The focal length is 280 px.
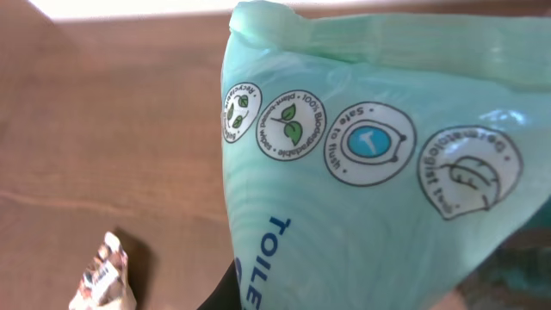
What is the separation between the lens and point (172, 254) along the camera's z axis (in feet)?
1.186

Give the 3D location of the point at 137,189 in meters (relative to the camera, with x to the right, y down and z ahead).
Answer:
(-0.203, 0.048, 0.401)

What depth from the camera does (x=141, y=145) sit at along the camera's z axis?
42.5 cm

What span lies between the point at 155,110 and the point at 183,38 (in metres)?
0.142

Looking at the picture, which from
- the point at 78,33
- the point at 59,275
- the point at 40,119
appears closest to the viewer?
the point at 59,275

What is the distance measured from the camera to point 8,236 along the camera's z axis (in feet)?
1.340

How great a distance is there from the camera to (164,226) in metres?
0.375

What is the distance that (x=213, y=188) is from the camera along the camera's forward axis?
0.383 m

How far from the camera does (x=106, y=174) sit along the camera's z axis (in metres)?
0.418

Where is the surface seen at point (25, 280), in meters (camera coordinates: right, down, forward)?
(-0.347, 0.171, 0.381)

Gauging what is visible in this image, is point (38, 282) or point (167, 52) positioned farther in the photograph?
point (167, 52)

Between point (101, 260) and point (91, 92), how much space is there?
0.934 ft

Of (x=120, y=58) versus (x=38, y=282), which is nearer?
(x=38, y=282)

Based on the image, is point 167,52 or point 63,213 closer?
point 63,213

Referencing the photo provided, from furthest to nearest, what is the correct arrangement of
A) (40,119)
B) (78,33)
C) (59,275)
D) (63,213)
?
(78,33) > (40,119) > (63,213) > (59,275)

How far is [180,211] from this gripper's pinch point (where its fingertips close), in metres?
0.316

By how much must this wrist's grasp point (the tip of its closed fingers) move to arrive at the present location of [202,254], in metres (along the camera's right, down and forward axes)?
(-0.095, 0.092, 0.260)

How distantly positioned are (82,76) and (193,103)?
9.15 inches

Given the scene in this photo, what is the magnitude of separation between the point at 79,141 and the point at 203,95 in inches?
8.49

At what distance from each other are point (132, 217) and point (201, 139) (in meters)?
0.145

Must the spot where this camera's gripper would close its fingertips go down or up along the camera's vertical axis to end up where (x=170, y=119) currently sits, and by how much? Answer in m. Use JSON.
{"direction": "up", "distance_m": 0.090}

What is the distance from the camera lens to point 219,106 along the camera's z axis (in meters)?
0.426

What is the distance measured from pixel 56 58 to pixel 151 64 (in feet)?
0.670

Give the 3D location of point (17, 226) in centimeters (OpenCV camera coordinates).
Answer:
(-38.7, 10.5, 41.2)

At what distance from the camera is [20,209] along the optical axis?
42.1 cm

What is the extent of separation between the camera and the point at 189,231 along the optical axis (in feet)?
1.209
